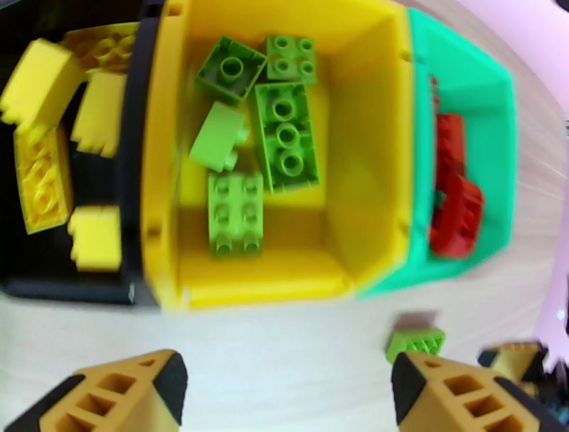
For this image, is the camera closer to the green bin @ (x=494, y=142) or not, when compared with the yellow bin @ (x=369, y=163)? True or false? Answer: False.
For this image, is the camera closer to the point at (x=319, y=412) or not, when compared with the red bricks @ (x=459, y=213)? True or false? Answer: False.
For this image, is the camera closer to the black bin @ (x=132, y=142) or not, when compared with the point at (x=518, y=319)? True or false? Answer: True.
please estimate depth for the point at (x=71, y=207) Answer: Approximately 14.2 cm.
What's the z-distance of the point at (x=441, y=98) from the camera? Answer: Approximately 22.6 cm.
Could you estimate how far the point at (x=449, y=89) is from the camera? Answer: Approximately 21.4 cm.
